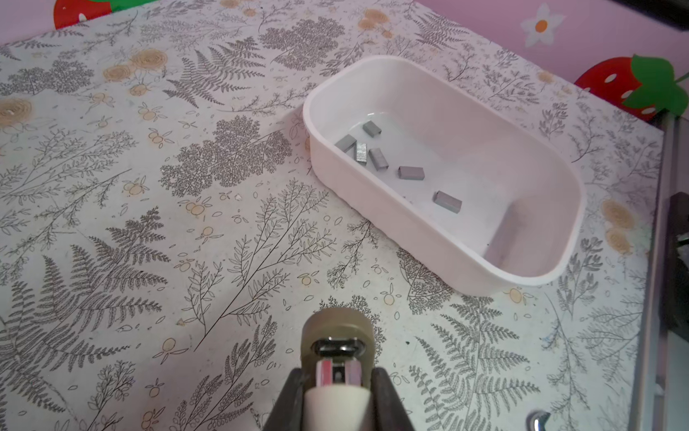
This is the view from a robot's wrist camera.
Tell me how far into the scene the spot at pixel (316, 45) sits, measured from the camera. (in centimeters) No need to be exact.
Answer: 42
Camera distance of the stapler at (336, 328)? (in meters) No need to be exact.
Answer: 0.09
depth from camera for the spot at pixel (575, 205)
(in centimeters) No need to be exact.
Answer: 24
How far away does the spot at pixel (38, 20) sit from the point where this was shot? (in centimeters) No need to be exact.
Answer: 36
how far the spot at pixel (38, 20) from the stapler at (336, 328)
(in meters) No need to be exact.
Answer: 0.55
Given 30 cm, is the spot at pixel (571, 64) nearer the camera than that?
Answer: No
